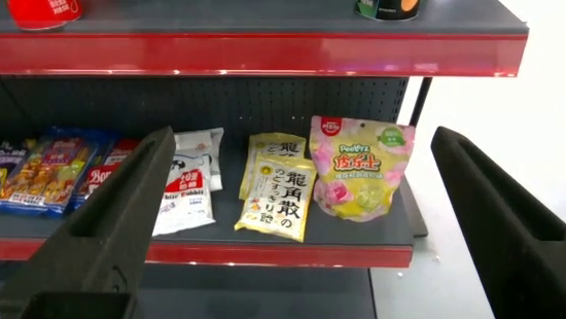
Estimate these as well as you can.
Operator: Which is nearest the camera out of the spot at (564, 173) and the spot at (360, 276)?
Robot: spot at (360, 276)
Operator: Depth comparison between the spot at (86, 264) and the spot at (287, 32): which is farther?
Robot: spot at (287, 32)
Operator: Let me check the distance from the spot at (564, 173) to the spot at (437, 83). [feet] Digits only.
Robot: 2.4
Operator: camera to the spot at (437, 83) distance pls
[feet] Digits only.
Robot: 6.3
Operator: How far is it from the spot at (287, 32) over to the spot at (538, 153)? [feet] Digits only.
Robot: 5.6
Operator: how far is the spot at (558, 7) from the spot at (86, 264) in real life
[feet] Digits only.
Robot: 11.3
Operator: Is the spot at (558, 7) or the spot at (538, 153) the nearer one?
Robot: spot at (538, 153)
